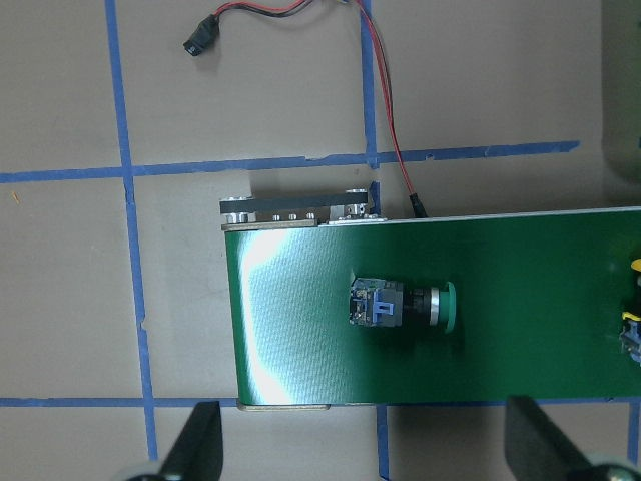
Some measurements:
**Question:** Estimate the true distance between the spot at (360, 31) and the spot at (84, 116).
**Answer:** 27.6 cm

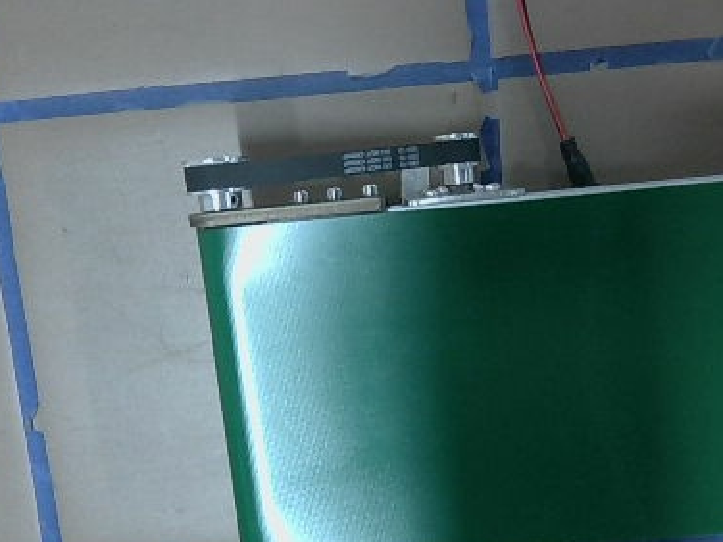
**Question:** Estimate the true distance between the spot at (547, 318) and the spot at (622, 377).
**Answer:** 4.1 cm

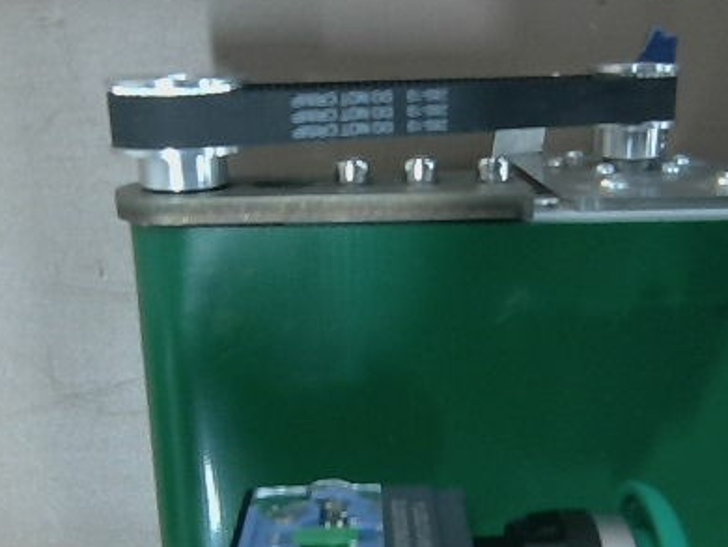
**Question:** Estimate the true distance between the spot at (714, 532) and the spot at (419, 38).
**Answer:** 14.1 cm

